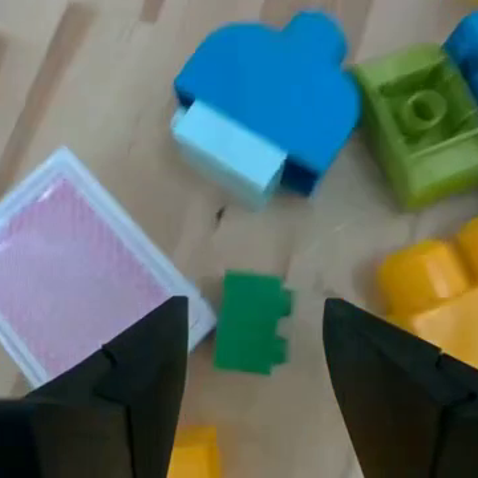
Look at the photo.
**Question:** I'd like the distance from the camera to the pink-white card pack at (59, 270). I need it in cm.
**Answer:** About 16cm.

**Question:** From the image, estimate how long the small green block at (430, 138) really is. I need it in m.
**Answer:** Around 0.06m long.

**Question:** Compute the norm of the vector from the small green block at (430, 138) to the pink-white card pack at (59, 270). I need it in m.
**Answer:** 0.15m

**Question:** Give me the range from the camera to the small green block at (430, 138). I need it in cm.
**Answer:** Roughly 16cm from the viewpoint.

